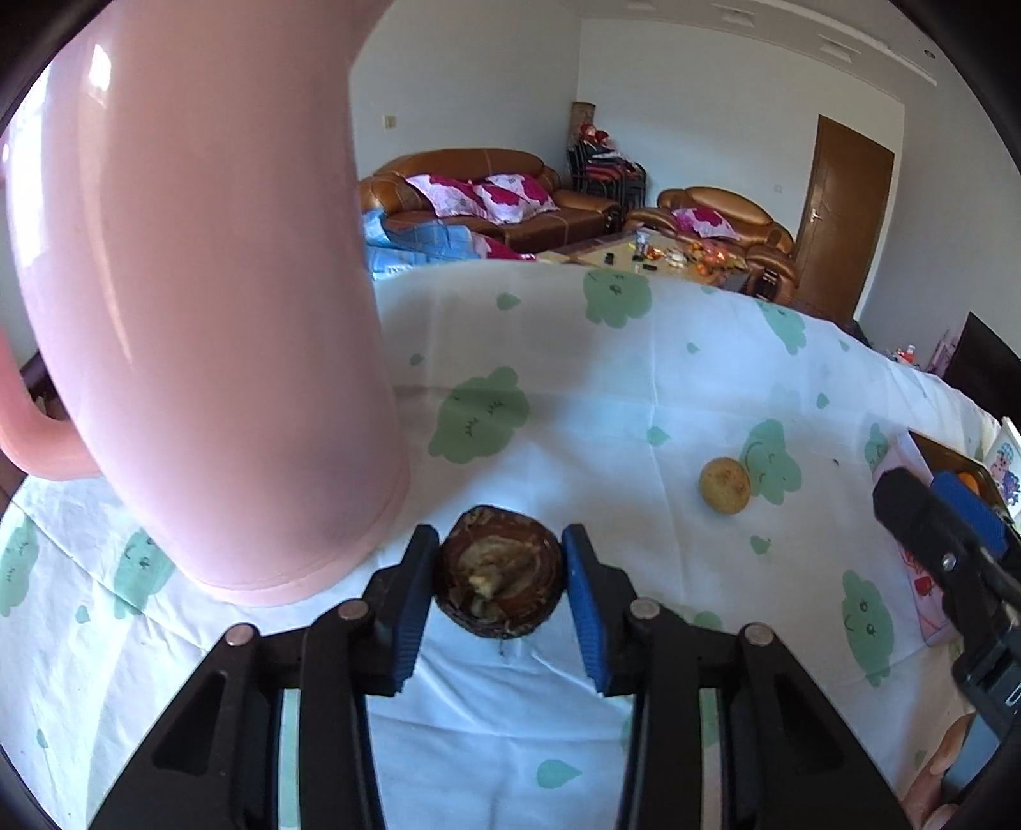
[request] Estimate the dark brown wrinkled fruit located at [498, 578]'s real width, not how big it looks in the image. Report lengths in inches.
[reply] 1.4 inches
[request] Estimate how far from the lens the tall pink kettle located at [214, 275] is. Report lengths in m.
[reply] 0.068 metres
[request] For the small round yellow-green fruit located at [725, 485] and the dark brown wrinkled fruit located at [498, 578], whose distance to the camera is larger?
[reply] the small round yellow-green fruit
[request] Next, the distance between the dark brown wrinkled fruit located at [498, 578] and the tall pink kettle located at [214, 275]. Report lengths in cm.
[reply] 10.5 centimetres
